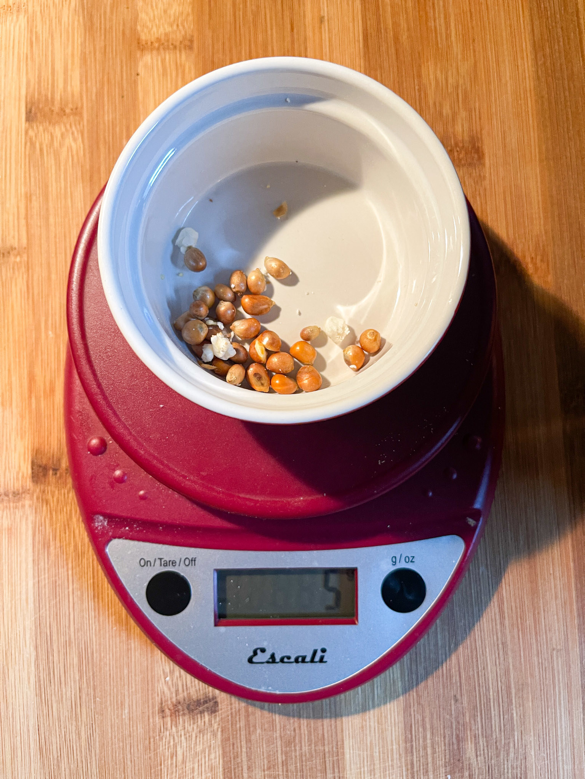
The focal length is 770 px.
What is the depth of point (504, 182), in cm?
30.5
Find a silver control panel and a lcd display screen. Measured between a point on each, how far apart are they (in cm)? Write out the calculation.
Silver control panel: pixel (275, 641), depth ≈ 27.8 cm
Lcd display screen: pixel (287, 594), depth ≈ 27.8 cm
Gap in the image plane ≈ 1.7 cm
Depth gap = 27.8 - 27.8 = 0.0 cm
Total distance = √(gap in the image plane² + depth gap²) = √(1.7² + 0.0²) = 1.7 cm
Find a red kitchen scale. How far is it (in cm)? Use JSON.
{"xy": [283, 502], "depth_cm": 25.9}
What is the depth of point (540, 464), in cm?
30.2
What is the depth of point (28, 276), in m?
0.304
